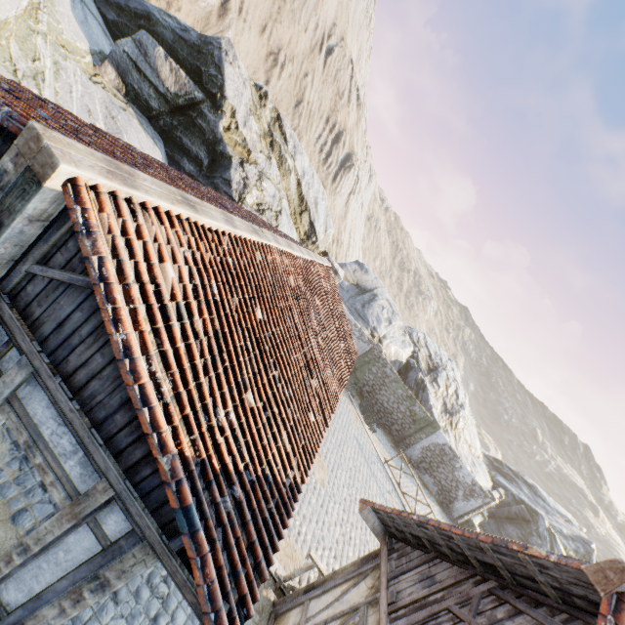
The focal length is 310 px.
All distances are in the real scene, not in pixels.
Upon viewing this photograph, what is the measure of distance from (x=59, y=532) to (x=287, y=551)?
657 cm

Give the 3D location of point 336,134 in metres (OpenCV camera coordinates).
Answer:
(3.39, -25.25, 44.28)

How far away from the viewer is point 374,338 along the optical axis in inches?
894

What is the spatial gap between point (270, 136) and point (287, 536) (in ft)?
60.0

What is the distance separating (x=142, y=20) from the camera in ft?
48.2

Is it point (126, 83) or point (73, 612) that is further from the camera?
point (126, 83)

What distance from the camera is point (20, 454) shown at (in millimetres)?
4844

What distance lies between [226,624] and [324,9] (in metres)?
59.9

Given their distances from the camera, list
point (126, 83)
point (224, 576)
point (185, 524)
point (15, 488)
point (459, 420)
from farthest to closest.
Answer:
point (459, 420) → point (126, 83) → point (15, 488) → point (224, 576) → point (185, 524)

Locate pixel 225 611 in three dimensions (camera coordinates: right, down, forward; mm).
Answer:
(-739, 2529, 2641)

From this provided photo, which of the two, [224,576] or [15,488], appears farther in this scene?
[15,488]

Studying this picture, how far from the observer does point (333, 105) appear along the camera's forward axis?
147 ft

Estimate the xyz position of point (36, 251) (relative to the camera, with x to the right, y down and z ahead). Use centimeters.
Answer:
(-243, -54, 276)

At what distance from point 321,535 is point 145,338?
9435 millimetres

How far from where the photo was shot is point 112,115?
1099 cm

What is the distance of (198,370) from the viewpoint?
326 centimetres

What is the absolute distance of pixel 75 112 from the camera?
9.03 meters

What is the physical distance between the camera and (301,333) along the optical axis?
278 inches

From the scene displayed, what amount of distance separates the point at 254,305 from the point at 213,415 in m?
2.17

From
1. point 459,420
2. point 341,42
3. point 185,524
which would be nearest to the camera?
point 185,524

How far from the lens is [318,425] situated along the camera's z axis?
6.34 m

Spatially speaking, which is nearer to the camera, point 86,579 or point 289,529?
point 86,579

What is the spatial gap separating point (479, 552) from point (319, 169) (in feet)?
141
